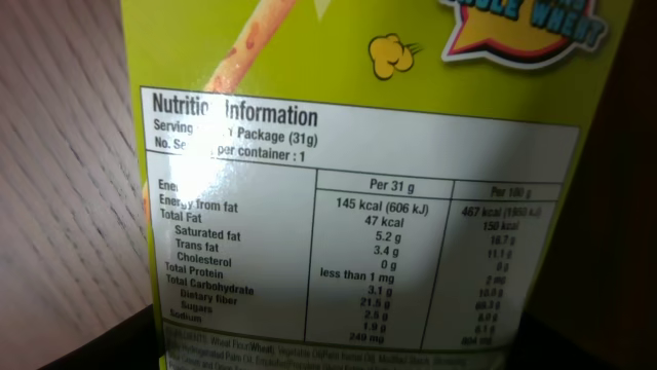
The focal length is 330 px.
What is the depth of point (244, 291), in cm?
6.1
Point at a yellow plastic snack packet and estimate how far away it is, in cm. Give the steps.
Location: (361, 127)
Edges: (144, 185), (568, 185)
Size in the image = 568 − 144 = 424 px
Real size ≈ 7.2 cm
Distance from the camera = focal length × real size ÷ size in the image = 330 × 7.2 ÷ 424 = 5.6 cm
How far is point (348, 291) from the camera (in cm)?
6.0
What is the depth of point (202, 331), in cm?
6.4
